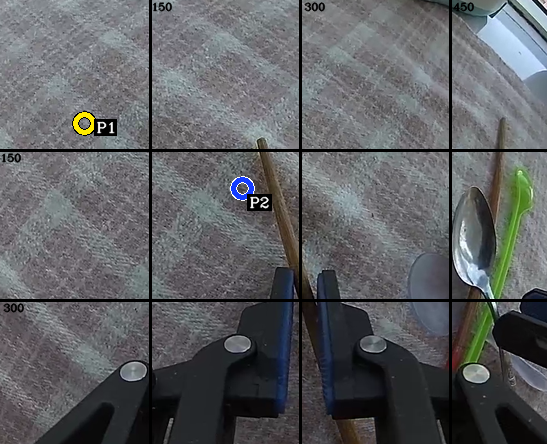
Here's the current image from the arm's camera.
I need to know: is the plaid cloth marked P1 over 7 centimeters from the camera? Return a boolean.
true

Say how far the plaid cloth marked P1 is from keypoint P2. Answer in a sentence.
The distance is about 8.0 centimeters.

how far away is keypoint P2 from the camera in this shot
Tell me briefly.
Estimated at 14.0 centimeters.

